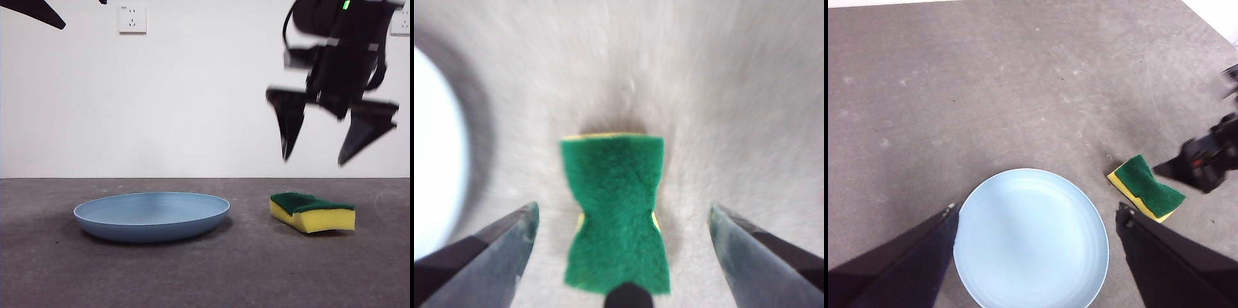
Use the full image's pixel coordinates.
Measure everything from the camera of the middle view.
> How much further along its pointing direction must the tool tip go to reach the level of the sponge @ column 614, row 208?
Roughly 3.8 centimeters.
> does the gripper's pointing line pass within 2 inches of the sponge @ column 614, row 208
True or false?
True.
